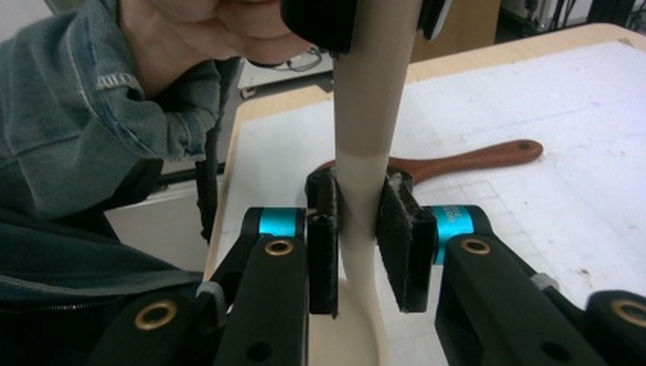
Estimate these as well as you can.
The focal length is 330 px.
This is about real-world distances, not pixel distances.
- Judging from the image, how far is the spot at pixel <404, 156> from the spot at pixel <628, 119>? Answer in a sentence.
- The straight-line distance between the spot at pixel <404, 156> and the spot at pixel <628, 119> is 21.3 cm.
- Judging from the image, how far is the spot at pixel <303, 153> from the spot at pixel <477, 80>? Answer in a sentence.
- The straight-line distance between the spot at pixel <303, 153> and the spot at pixel <477, 80> is 24.5 cm.
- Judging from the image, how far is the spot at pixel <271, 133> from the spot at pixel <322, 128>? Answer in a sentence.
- The straight-line distance between the spot at pixel <271, 133> and the spot at pixel <322, 128> is 6.5 cm.
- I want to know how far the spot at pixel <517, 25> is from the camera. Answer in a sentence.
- The distance from the camera to the spot at pixel <517, 25> comes out to 193.3 cm.
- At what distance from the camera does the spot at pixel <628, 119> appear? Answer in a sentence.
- The picture puts the spot at pixel <628, 119> at a depth of 31.4 cm.
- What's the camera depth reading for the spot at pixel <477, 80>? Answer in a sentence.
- The spot at pixel <477, 80> lies at roughly 42.1 cm from the camera.
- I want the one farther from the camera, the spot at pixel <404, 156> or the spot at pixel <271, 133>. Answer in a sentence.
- Of the spot at pixel <404, 156> and the spot at pixel <271, 133>, the one sitting further away is the spot at pixel <271, 133>.
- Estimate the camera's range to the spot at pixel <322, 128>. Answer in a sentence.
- The spot at pixel <322, 128> is at a depth of 40.1 cm.
